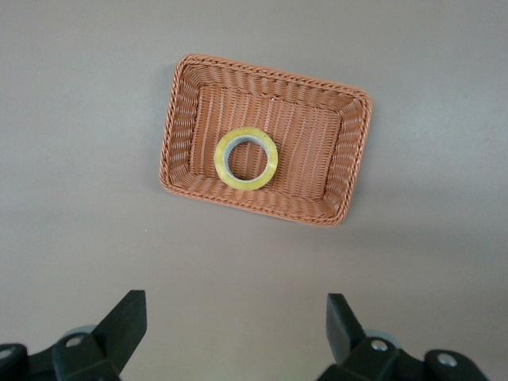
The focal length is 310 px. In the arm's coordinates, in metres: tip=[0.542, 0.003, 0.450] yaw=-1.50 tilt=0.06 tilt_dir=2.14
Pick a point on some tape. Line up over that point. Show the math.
Tape: at (240, 135)
Spot straight below the gripper: (262, 201)
Offset right in the picture ≈ -0.036 m
Offset up in the picture ≈ 0.123 m
Picture right, in the arm's axes = (cos(yaw), sin(yaw)) = (cos(-1.50), sin(-1.50)) = (0.071, -0.997)
Picture up, in the arm's axes = (-sin(yaw), cos(yaw)) = (0.997, 0.071)
Move = offset right × picture right + offset up × picture up = -0.036 × (0.071, -0.997) + 0.123 × (0.997, 0.071) = (0.120, 0.045) m
Goal = tip + move = (0.542, 0.003) + (0.120, 0.045) = (0.662, 0.048) m
Length of the move = √(0.120² + 0.045²) = 0.128 m
Lined up already (within 0.02 m)? 0.128 ≥ 0.02, so no
